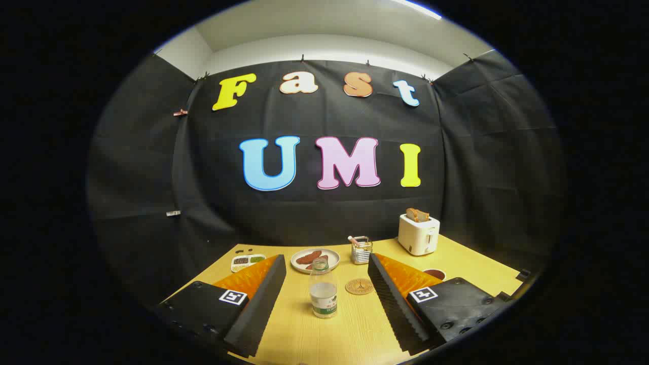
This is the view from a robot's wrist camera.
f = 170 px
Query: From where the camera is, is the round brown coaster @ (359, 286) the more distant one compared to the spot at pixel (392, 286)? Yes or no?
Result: Yes
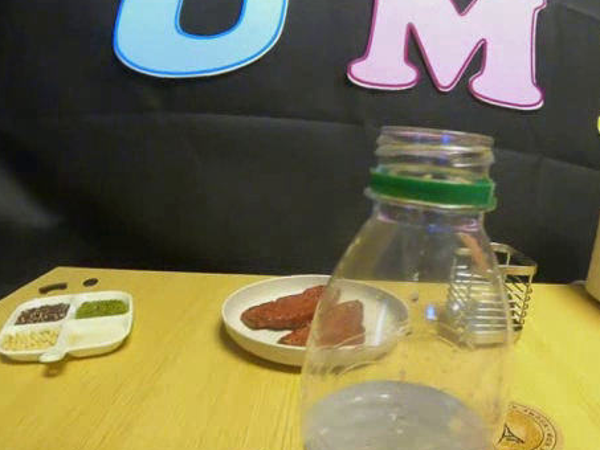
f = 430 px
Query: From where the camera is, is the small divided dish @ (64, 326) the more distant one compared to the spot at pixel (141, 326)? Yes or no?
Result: No
